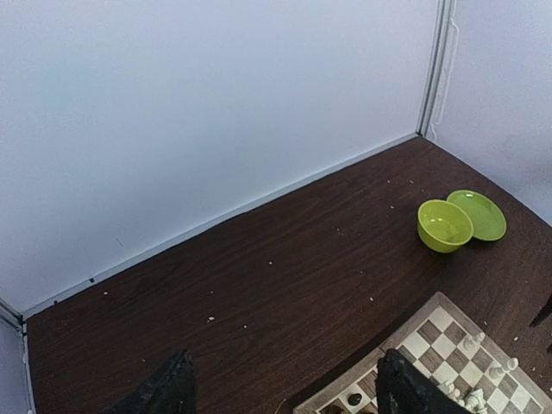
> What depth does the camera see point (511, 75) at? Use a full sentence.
From the look of it, point (511, 75) is 51.6 centimeters from the camera.
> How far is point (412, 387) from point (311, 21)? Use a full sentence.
Point (412, 387) and point (311, 21) are 54.6 centimeters apart.
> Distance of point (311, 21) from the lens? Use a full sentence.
The distance from the camera to point (311, 21) is 44.2 centimeters.
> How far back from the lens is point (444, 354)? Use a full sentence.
Along the camera's viewing axis, point (444, 354) is 33.2 centimeters out.
